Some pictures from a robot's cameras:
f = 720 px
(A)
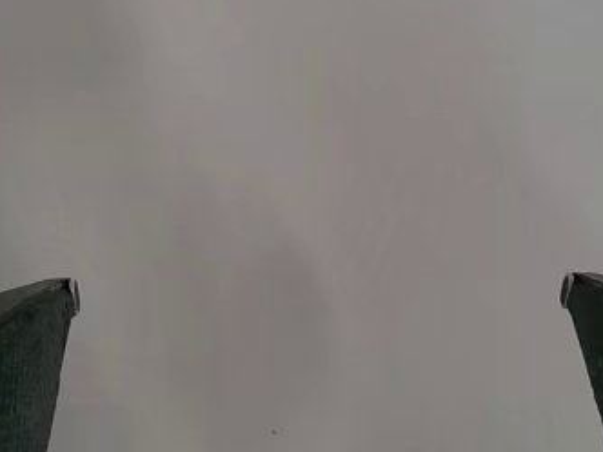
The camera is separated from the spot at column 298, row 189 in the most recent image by 182 millimeters.
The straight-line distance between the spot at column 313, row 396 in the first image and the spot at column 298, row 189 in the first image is 56 millimeters.
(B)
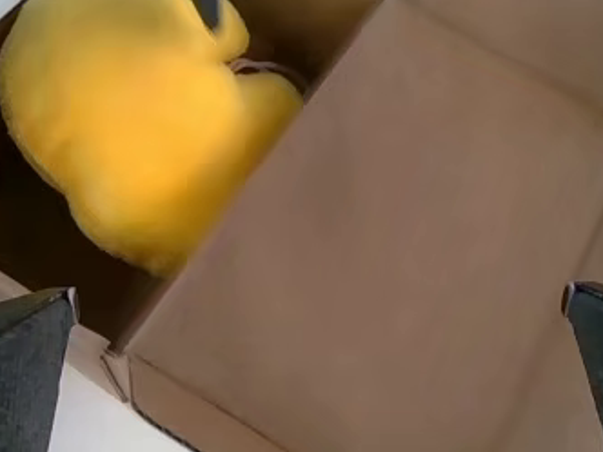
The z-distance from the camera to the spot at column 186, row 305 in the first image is 157 millimeters.
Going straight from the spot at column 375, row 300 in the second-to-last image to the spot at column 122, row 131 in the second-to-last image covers 78 millimeters.
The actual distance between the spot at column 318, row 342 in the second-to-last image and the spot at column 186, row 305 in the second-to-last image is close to 30 millimeters.
